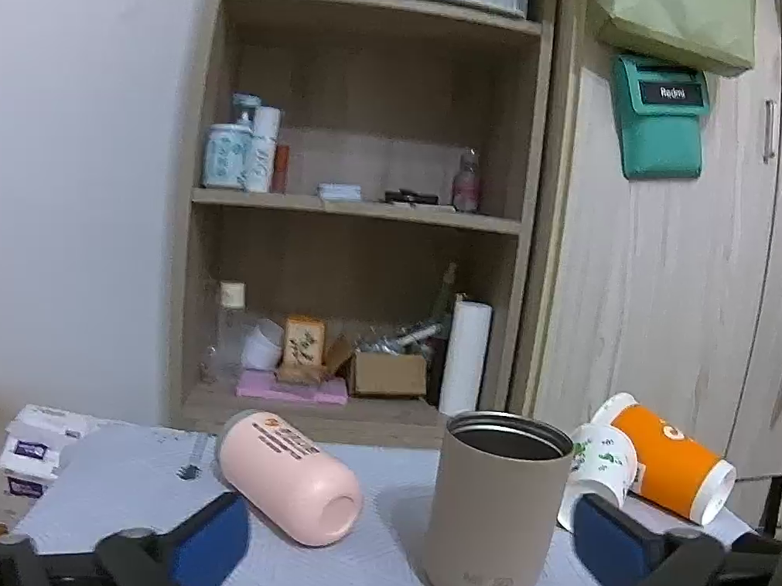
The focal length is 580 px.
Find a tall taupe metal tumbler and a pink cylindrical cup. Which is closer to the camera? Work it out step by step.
Tall taupe metal tumbler: at (503, 473), depth ≈ 29.8 cm
Pink cylindrical cup: at (305, 490), depth ≈ 35.2 cm
Comparison: 29.8 < 35.2
Answer: tall taupe metal tumbler
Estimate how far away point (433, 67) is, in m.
0.971
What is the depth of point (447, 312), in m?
1.057
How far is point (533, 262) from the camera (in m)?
0.807
